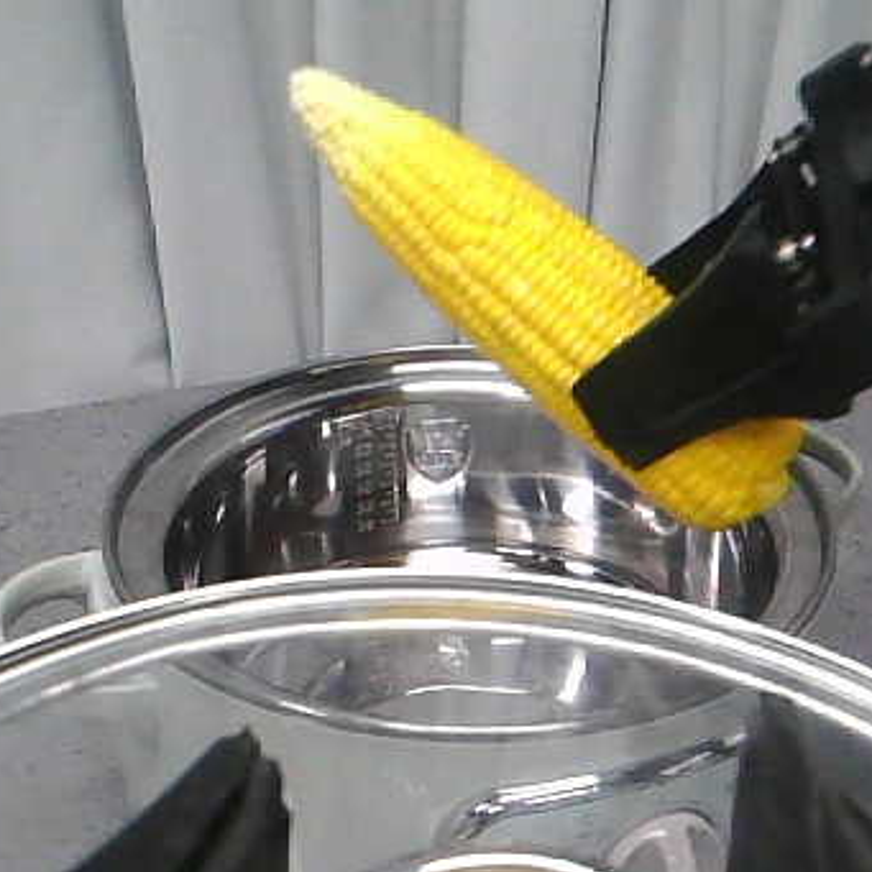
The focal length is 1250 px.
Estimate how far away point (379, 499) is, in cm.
51.0
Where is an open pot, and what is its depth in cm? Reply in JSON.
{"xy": [356, 499], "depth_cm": 50.4}
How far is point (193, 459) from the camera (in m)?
0.432
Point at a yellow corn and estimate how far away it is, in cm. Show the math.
Location: (507, 267)
Edge pixels: (478, 349), (591, 227)
Apparent span = sqrt((591 - 478)^2 + (349 - 227)^2) = 166 px
True span: about 4.6 cm
Distance = focal length * true span / apparent span = 1250 * 4.6 / 166 = 34.6 cm
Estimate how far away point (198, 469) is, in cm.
43.3
